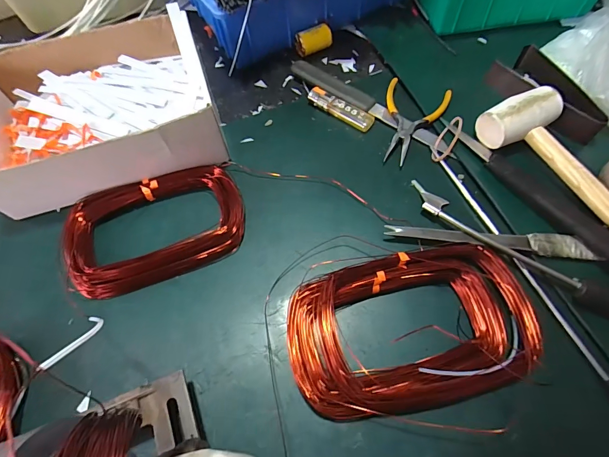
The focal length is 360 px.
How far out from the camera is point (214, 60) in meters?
0.499

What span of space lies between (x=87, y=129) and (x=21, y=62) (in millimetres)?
129

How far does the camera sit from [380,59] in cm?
48.6

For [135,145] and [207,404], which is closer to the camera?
[207,404]

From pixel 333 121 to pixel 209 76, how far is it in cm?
18.5

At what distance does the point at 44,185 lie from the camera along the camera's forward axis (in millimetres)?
361

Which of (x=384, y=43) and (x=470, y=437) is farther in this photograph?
(x=384, y=43)

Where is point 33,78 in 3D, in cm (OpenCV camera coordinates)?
(-31.6, -17.5, 41.6)

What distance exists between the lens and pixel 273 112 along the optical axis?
0.446 metres

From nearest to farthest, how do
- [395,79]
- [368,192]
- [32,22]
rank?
[368,192] → [395,79] → [32,22]

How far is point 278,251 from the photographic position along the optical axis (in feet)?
1.143

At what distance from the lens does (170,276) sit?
0.348 m

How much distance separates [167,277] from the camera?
34.8 cm

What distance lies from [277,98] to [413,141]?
180mm

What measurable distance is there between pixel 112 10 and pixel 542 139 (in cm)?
58.7

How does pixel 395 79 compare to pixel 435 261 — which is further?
pixel 395 79

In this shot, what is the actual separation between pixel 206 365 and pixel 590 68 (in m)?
0.512

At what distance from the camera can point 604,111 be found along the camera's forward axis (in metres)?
0.383

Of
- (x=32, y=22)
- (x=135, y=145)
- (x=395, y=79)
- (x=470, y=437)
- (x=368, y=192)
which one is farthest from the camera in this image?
(x=32, y=22)

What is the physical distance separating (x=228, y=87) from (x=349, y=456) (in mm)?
430

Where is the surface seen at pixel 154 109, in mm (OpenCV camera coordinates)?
(-168, -134, 401)

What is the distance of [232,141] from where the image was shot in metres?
0.423

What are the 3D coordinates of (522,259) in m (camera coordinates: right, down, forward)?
(0.198, 0.028, 0.324)
